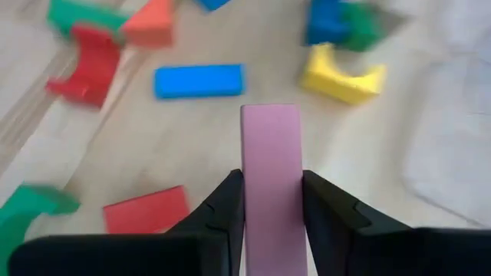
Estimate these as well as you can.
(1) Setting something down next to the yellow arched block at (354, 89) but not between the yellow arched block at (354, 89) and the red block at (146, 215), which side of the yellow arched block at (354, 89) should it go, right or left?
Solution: right
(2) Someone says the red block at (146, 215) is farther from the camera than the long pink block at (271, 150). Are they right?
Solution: yes
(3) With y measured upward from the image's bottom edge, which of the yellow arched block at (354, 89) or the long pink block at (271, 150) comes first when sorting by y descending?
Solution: the yellow arched block
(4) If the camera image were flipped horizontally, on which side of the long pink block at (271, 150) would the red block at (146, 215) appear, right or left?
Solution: right
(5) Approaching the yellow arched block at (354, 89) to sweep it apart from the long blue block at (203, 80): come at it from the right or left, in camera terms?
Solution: left
